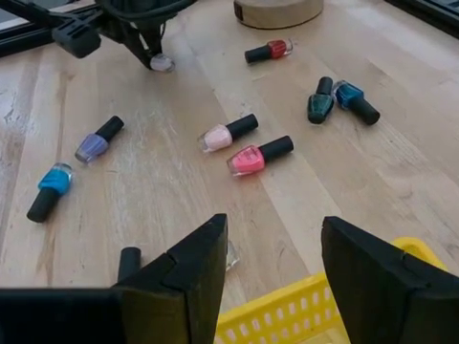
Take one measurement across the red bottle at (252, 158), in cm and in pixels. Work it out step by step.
Physical size ≈ 6.2 cm
Endpoints: (230, 170), (291, 139)
Size in the image = √((291 - 230)² + (170 - 139)²) = 68 px
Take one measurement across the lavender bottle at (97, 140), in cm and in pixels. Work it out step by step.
Physical size ≈ 6.2 cm
Endpoints: (79, 160), (119, 119)
Size in the image = √((119 - 79)² + (160 - 119)²) = 57 px
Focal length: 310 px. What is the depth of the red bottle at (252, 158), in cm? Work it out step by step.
Depth = focal length × physical size / size in the image = 310 × 6.2 / 68 = 28.3 cm
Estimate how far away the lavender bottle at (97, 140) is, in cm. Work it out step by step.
Depth = focal length × physical size / size in the image = 310 × 6.2 / 57 = 33.7 cm
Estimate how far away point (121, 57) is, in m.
0.470
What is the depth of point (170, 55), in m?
0.451
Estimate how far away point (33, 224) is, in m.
0.281
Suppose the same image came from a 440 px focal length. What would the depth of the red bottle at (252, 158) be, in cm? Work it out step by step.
Depth = focal length × physical size / size in the image = 440 × 6.2 / 68 = 40.1 cm
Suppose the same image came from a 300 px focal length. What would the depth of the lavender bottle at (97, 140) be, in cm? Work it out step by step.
Depth = focal length × physical size / size in the image = 300 × 6.2 / 57 = 32.6 cm
